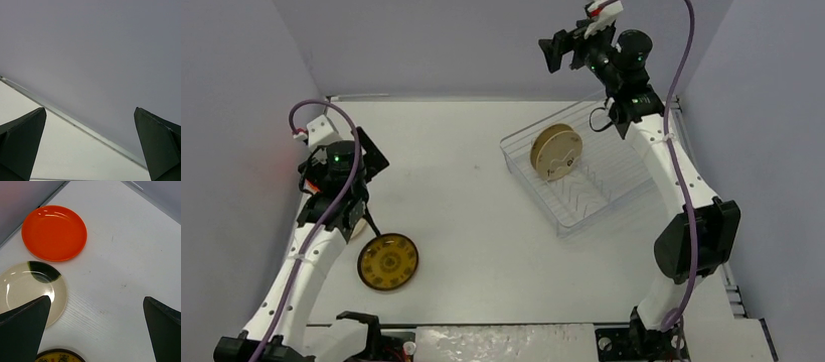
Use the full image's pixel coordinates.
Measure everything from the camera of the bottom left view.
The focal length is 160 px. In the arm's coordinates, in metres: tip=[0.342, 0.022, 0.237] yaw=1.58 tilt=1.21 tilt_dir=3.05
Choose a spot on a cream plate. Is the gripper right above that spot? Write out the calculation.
Cream plate: pixel (23, 290)
Spot straight below the gripper: (74, 318)
Offset right in the picture: about -0.114 m
Offset up in the picture: about 0.054 m
Picture right, in the arm's axes = (cos(yaw), sin(yaw)) = (cos(1.58), sin(1.58)) = (-0.009, 1.000)
Picture up, in the arm's axes = (-sin(yaw), cos(yaw)) = (-1.000, -0.009)
Move = offset right * picture right + offset up * picture up = -0.114 * (-0.009, 1.000) + 0.054 * (-1.000, -0.009) = (-0.053, -0.114) m
New position = tip + move = (0.342, 0.022) + (-0.053, -0.114) = (0.289, -0.092) m
Length of the move = sqrt((-0.053)^2 + (-0.114)^2) = 0.126 m
Lined up (within 0.02 m)? 0.126 >= 0.02, so no
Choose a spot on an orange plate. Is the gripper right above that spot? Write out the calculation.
Orange plate: pixel (54, 233)
Spot straight below the gripper: (74, 318)
Offset right in the picture: about -0.063 m
Offset up in the picture: about 0.202 m
Picture right, in the arm's axes = (cos(yaw), sin(yaw)) = (cos(1.58), sin(1.58)) = (-0.009, 1.000)
Picture up, in the arm's axes = (-sin(yaw), cos(yaw)) = (-1.000, -0.009)
Move = offset right * picture right + offset up * picture up = -0.063 * (-0.009, 1.000) + 0.202 * (-1.000, -0.009) = (-0.201, -0.065) m
New position = tip + move = (0.342, 0.022) + (-0.201, -0.065) = (0.141, -0.043) m
Length of the move = sqrt((-0.201)^2 + (-0.065)^2) = 0.211 m
Lined up (within 0.02 m)? 0.211 >= 0.02, so no
